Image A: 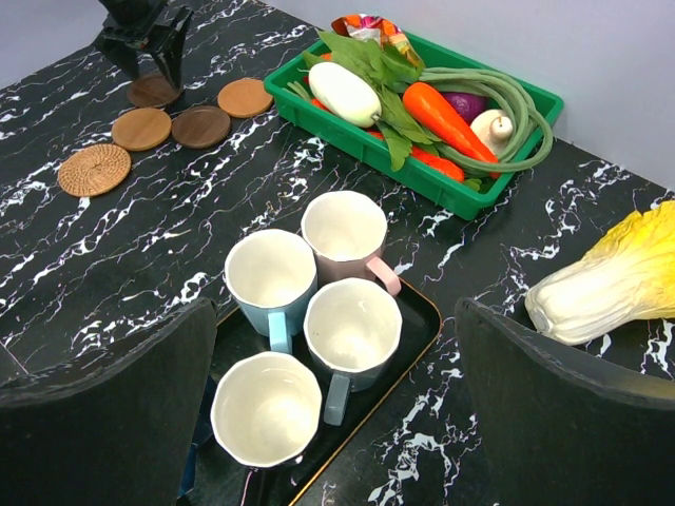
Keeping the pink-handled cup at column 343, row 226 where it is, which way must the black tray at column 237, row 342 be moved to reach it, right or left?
right

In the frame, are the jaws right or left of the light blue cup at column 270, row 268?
right

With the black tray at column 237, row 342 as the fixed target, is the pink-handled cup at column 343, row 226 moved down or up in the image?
down

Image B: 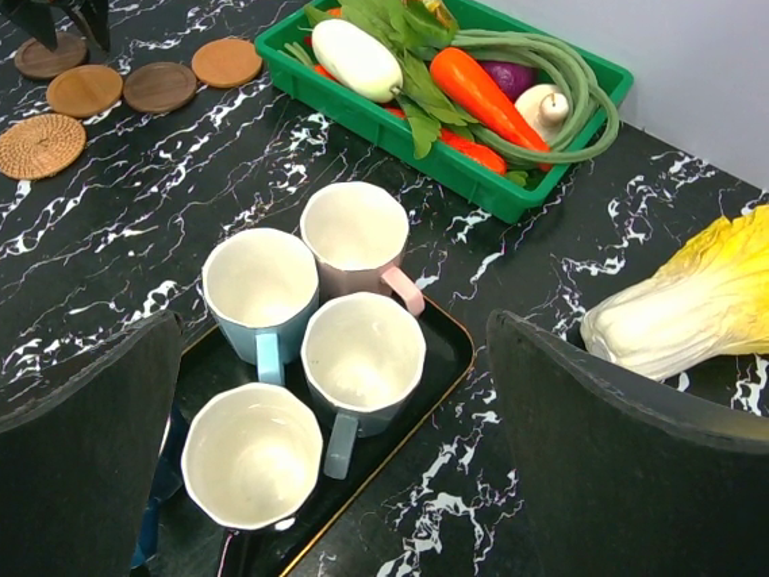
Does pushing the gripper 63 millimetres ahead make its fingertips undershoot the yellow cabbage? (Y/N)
Y

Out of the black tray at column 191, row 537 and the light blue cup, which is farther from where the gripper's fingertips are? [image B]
the black tray

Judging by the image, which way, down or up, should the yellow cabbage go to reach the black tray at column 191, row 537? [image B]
down

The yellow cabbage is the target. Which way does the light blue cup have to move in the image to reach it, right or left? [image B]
right

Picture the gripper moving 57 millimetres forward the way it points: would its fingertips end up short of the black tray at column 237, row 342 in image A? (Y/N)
Y

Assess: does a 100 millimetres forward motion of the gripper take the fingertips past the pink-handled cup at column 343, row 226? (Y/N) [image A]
N

